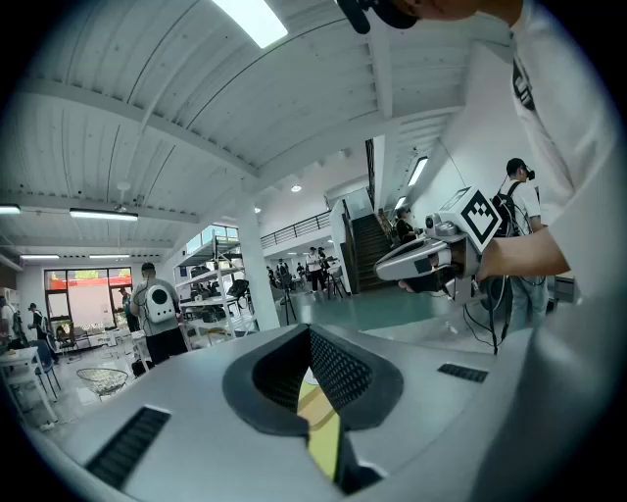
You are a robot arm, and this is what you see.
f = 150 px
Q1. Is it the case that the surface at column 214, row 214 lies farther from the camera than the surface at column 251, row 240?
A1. yes

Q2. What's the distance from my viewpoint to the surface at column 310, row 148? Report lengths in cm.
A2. 184

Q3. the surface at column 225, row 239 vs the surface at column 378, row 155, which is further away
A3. surface at column 378, row 155

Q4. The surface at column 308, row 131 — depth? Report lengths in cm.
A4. 167

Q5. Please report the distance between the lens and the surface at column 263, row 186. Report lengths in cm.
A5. 219

